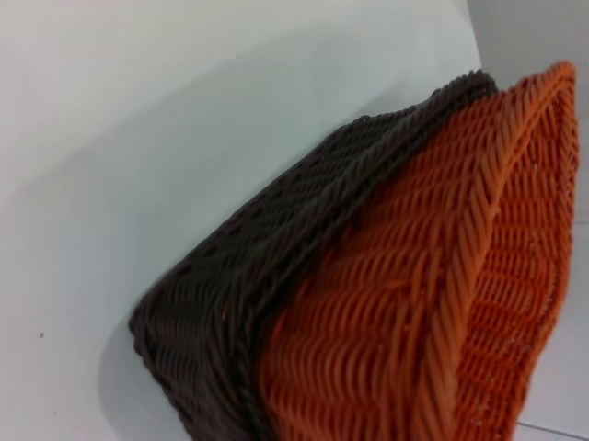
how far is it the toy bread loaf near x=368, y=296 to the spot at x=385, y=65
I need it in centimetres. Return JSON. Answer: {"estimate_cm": null}
